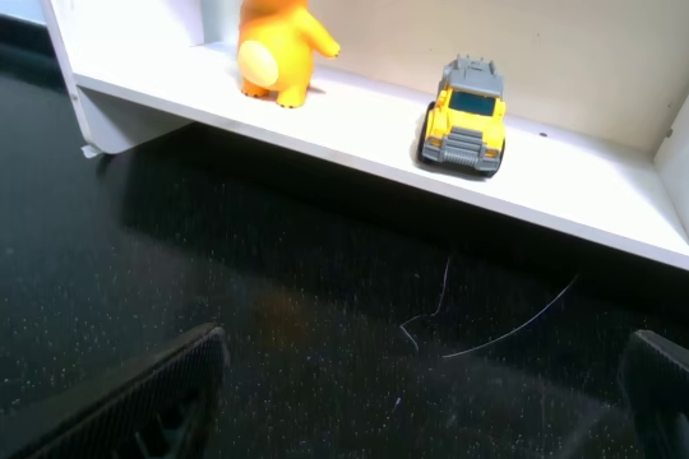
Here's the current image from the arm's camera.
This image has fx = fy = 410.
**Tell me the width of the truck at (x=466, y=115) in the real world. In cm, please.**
5.5

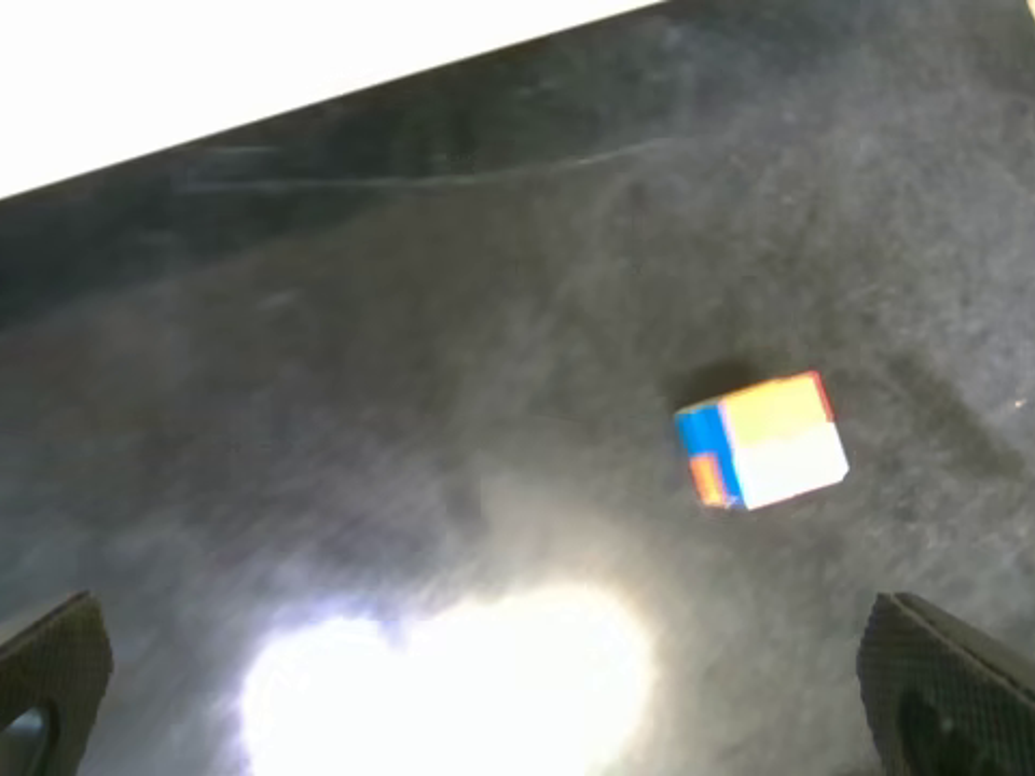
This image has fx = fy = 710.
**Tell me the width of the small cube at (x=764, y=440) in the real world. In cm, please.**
6.9

